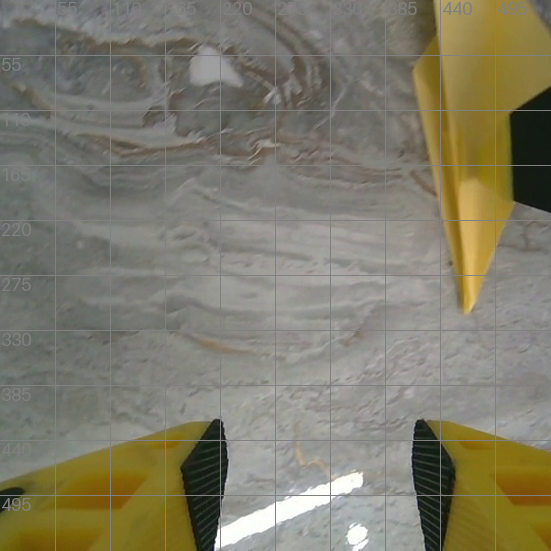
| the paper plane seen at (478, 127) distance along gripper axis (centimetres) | 17.9 |
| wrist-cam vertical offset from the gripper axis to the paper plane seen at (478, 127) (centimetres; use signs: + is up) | +4.0 |
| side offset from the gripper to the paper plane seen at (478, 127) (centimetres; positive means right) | +8.3 |
